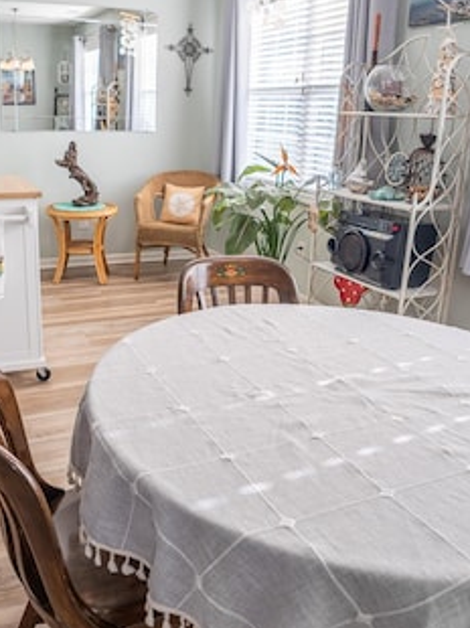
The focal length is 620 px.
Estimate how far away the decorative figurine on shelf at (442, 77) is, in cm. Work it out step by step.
Endpoints: (447, 30), (433, 114)
Actual size ≈ 36.1 cm
Size in pixels = √((447 - 433)² + (114 - 30)²) = 85 px
Distance = focal length × actual size / size in pixels = 620 × 36.1 / 85 = 263.3 cm
